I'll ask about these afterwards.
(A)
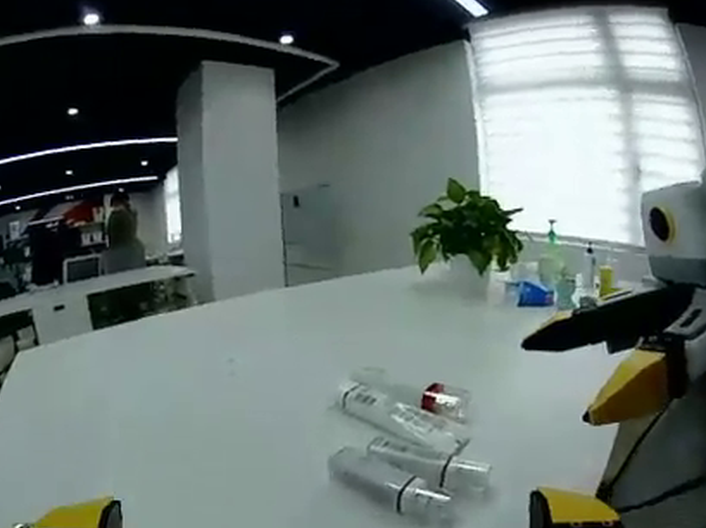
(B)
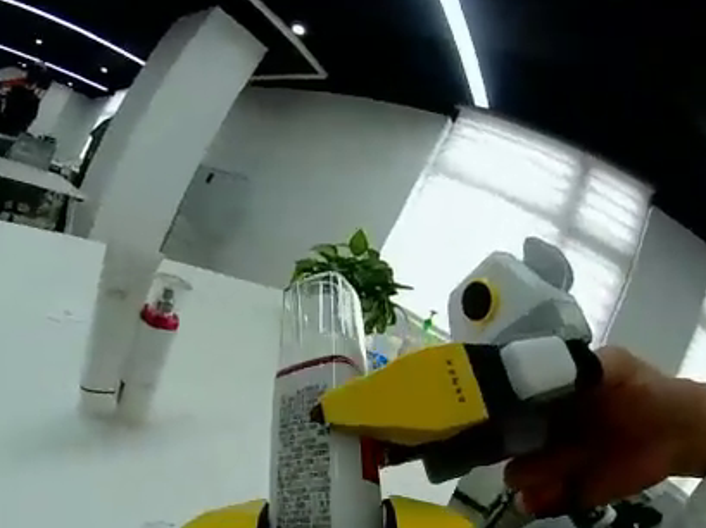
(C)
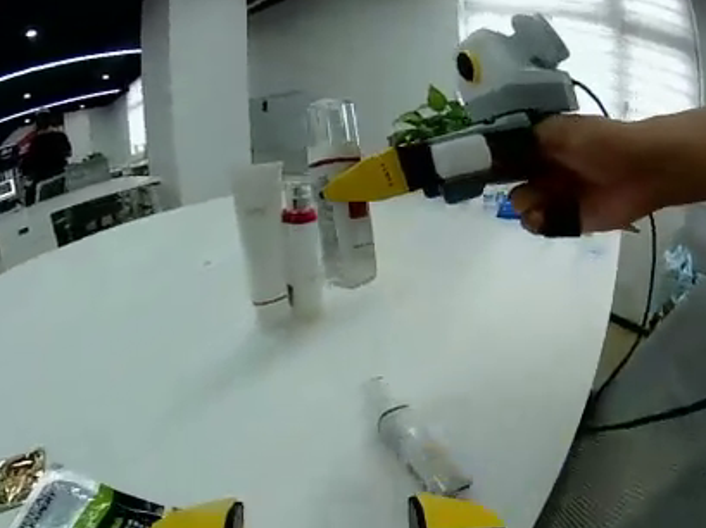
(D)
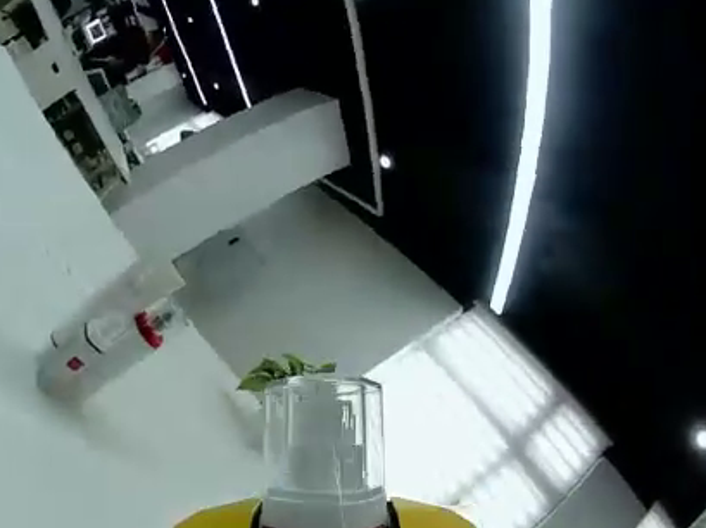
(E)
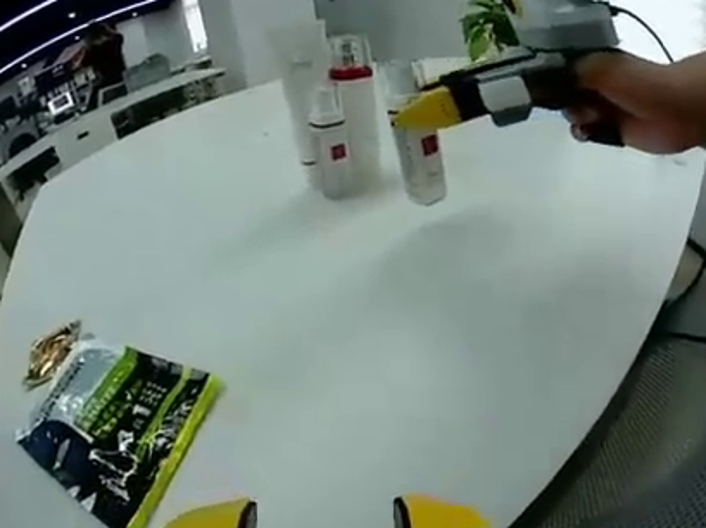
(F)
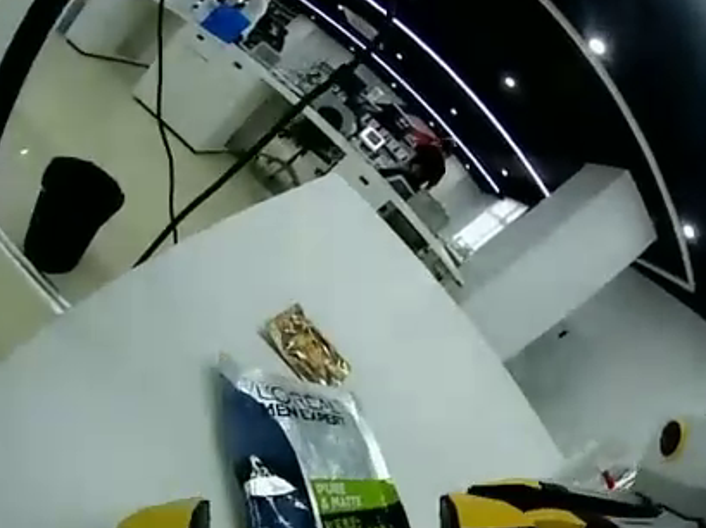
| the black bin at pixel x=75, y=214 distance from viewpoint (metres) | 0.779 |
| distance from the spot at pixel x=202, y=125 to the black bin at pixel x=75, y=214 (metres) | 1.675 |
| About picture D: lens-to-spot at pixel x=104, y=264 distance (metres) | 0.679 |
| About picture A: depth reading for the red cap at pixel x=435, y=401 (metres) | 0.404 |
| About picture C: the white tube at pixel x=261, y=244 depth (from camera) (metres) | 0.373 |
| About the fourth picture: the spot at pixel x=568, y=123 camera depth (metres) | 1.817 |
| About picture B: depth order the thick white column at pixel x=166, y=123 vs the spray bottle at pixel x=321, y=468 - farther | thick white column |
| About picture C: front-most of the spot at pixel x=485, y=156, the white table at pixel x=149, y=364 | spot at pixel x=485, y=156 |
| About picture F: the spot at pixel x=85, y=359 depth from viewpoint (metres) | 0.106 |
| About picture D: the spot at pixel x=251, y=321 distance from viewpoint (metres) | 3.066 |
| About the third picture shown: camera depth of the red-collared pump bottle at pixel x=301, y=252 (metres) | 0.399 |
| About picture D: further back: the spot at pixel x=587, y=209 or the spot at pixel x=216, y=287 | spot at pixel x=216, y=287 |
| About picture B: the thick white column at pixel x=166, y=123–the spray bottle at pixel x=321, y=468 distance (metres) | 2.907 |
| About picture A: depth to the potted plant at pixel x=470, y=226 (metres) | 1.101 |
